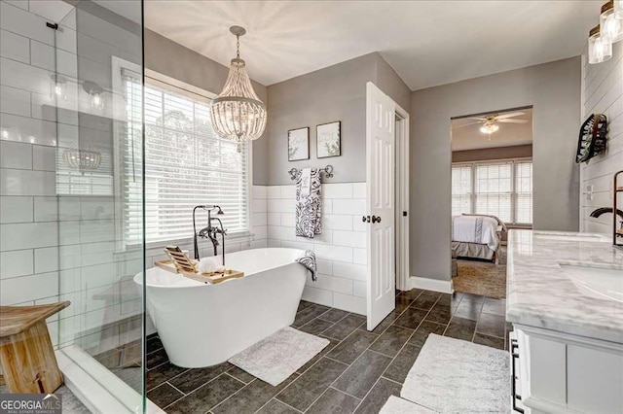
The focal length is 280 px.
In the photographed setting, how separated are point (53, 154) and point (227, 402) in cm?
191

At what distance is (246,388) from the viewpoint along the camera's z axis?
1.74 metres

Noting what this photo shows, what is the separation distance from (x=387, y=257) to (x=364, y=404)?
4.94ft

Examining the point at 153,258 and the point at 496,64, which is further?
the point at 496,64

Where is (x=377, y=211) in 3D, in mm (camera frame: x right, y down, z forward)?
(615, 41, 2643)

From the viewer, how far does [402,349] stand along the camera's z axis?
7.22ft

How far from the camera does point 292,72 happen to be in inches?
125

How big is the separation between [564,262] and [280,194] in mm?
2728

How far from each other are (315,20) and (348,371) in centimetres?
265

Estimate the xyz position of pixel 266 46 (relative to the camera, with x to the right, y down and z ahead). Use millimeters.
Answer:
(-422, -1500, 2629)

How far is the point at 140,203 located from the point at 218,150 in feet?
4.69

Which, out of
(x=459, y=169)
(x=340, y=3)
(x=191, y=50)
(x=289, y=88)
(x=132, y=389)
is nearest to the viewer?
(x=132, y=389)

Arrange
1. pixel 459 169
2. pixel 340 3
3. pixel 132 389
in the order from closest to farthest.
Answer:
pixel 132 389, pixel 340 3, pixel 459 169

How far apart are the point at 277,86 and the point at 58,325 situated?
303cm

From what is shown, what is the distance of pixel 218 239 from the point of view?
2.90m

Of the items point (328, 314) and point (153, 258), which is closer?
point (153, 258)

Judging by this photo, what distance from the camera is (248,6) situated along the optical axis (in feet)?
6.84

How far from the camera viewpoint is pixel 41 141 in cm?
179

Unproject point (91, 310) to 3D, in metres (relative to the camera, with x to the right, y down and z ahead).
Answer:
(-1.44, 0.68, 1.85)

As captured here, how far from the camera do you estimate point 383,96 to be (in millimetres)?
2764

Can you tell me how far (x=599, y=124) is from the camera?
78.0 inches

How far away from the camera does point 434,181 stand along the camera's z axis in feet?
11.8

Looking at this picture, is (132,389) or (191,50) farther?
(191,50)
